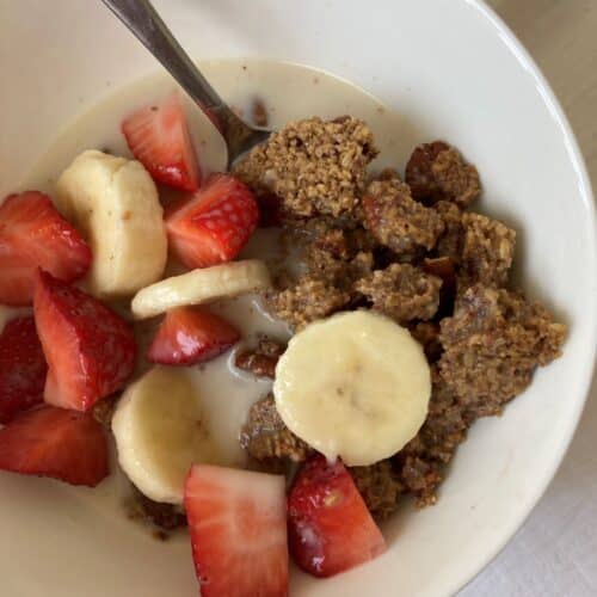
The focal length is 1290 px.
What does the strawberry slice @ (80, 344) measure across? 18 millimetres
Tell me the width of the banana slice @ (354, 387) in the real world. 30 millimetres
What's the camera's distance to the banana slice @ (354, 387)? 250 millimetres
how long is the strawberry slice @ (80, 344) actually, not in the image 28 millimetres
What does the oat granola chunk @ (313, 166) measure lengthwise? 27 millimetres
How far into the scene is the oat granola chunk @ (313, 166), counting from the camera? 255 millimetres
